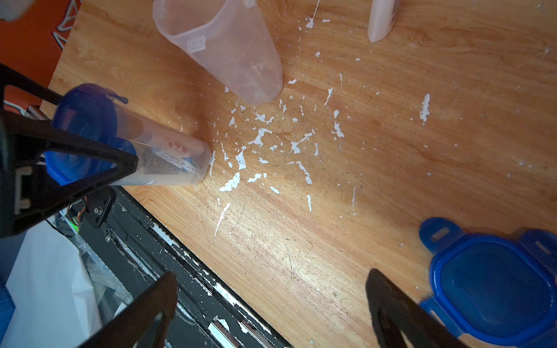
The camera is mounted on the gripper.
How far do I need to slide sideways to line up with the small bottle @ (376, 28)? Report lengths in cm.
My estimate is 11.1cm to the right.
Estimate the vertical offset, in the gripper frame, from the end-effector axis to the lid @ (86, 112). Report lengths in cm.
Move the gripper 5.5cm up.
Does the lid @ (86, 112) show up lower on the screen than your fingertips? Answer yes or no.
No.
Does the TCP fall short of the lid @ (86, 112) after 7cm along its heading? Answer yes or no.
Yes.
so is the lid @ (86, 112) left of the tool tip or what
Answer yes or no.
Yes.
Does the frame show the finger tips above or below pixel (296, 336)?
In the frame, the finger tips are above pixel (296, 336).
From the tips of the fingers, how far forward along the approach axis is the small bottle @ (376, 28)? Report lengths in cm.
19.3cm ahead.
